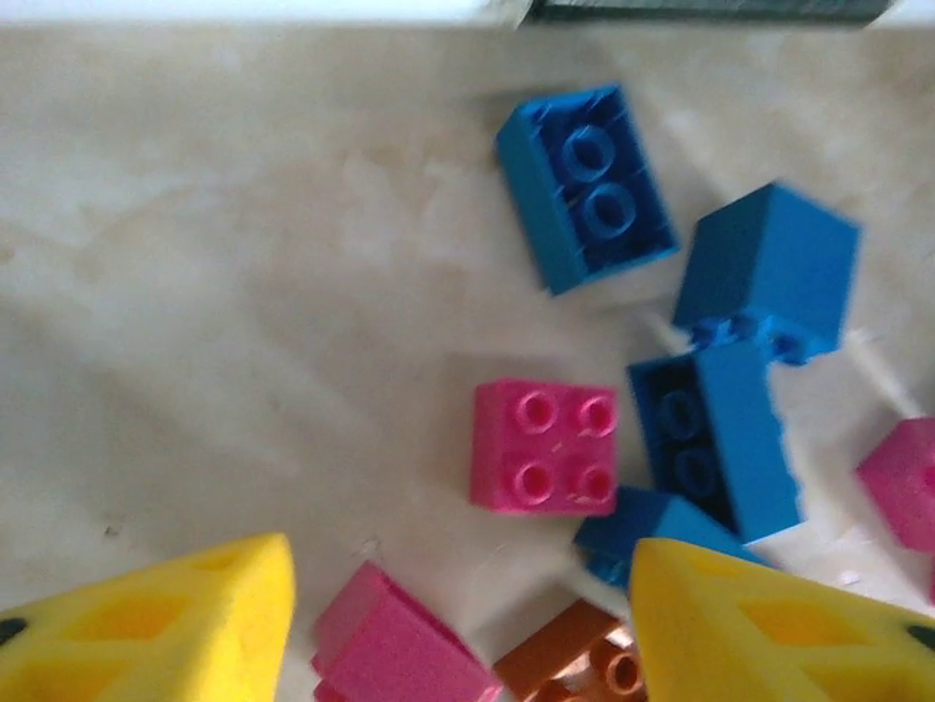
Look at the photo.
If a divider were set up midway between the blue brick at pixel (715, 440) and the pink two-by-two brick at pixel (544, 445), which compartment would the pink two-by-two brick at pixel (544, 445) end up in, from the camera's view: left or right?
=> Left
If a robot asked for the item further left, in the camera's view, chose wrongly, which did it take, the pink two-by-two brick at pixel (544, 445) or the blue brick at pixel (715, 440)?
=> The blue brick
